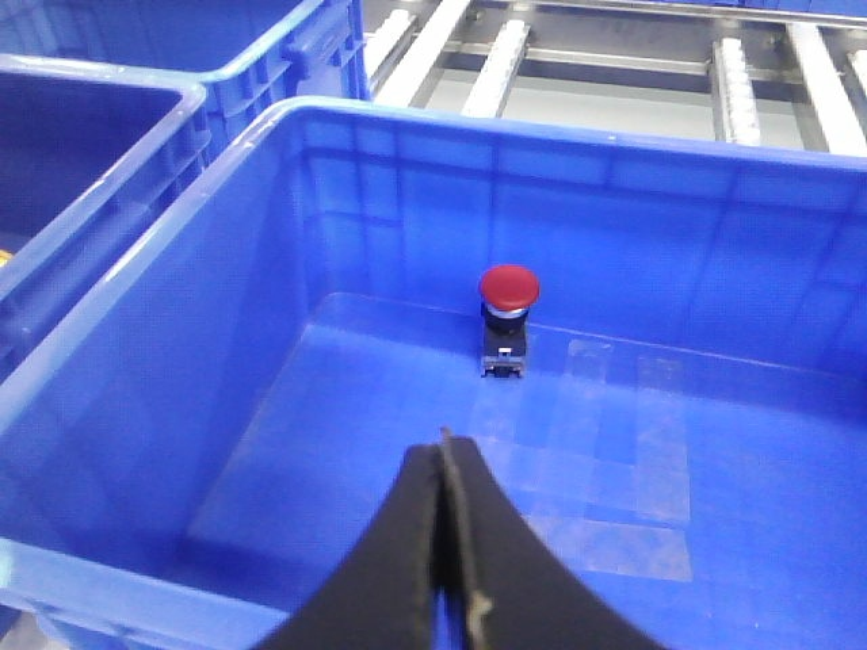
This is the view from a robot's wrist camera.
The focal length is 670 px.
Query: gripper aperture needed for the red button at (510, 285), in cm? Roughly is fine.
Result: 4 centimetres.
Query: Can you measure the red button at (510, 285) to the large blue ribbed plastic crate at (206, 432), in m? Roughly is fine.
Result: 0.20 metres.
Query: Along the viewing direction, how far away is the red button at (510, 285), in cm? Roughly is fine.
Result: 42 centimetres.
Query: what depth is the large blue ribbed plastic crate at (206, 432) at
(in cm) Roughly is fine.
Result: 39 centimetres.
